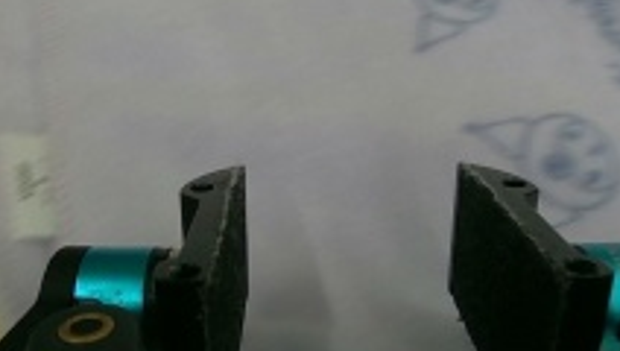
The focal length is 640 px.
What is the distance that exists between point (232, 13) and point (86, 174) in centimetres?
5.9

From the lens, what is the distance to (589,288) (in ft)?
0.239

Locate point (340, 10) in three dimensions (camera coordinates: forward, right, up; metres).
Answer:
(0.176, 0.008, 0.045)

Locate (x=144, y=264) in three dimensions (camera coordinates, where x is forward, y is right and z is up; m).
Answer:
(0.081, -0.021, -0.012)

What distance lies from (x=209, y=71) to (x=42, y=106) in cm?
4.3

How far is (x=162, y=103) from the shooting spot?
163 mm

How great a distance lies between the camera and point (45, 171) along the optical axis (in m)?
0.151

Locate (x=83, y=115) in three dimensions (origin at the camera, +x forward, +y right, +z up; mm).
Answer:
(160, -58, 15)

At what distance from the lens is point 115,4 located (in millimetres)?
176

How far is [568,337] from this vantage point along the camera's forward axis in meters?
0.074

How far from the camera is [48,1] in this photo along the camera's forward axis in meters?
0.179

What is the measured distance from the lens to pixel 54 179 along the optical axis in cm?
15.0

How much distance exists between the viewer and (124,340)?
0.066 meters

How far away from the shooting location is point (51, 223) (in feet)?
0.474
